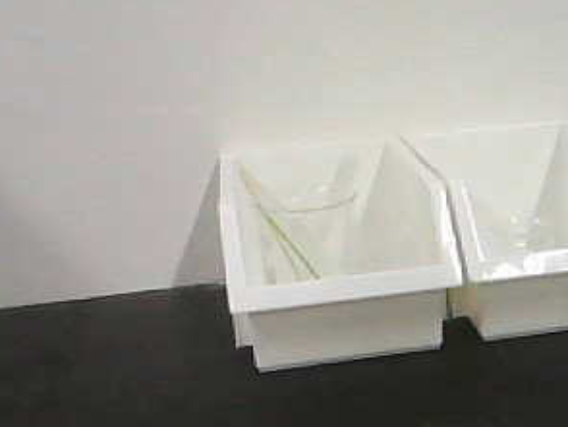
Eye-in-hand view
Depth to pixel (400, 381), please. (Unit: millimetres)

Roughly 608 mm.

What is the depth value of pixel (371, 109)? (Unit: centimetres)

Approximately 82.4 cm.

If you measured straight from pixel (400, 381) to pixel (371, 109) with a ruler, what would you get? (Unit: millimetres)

I'd say 293 mm.

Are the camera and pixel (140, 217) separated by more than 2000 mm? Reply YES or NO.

NO

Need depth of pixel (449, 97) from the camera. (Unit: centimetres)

Estimated at 82.6 cm.

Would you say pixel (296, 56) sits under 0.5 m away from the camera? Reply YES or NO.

NO

